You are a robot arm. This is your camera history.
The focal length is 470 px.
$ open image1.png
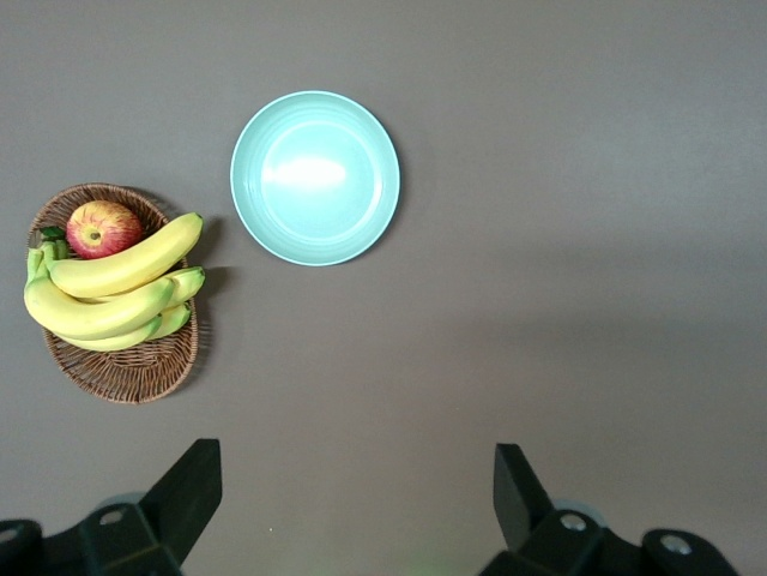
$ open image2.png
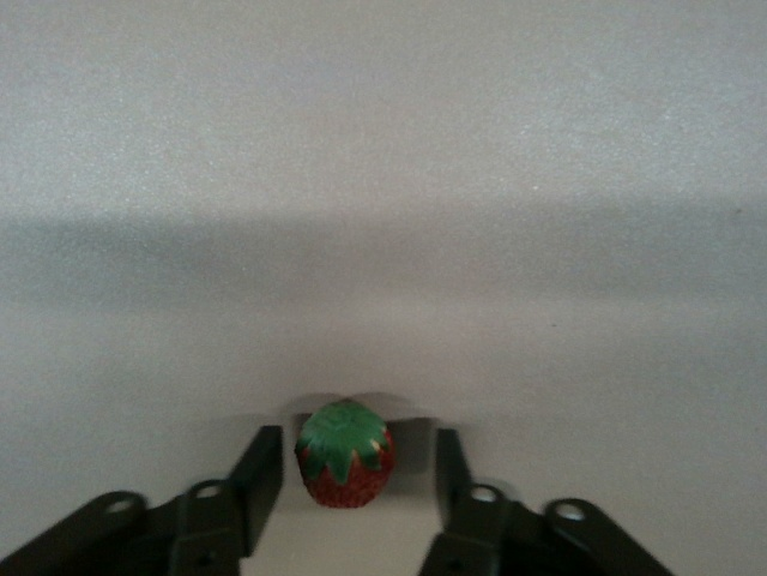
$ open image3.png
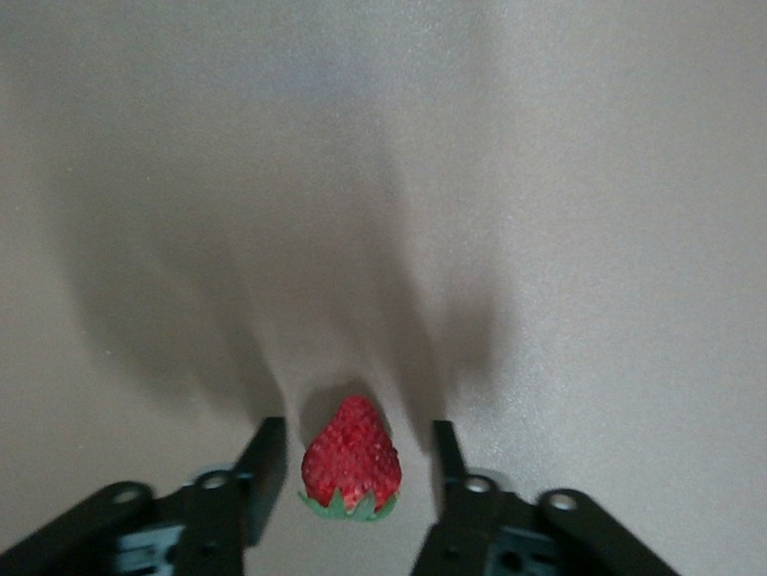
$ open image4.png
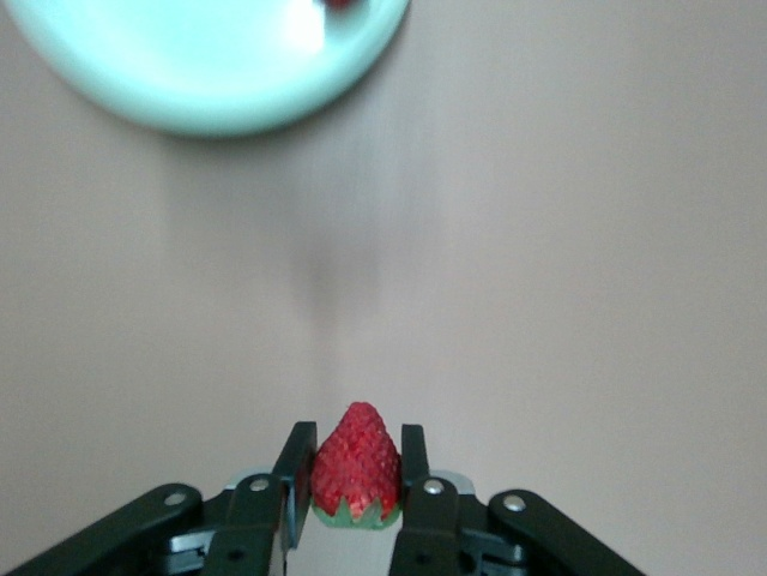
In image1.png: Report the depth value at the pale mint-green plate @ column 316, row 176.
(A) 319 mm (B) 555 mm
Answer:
B
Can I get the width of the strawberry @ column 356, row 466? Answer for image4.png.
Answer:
26 mm
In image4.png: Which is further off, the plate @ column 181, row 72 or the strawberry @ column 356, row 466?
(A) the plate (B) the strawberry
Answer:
A
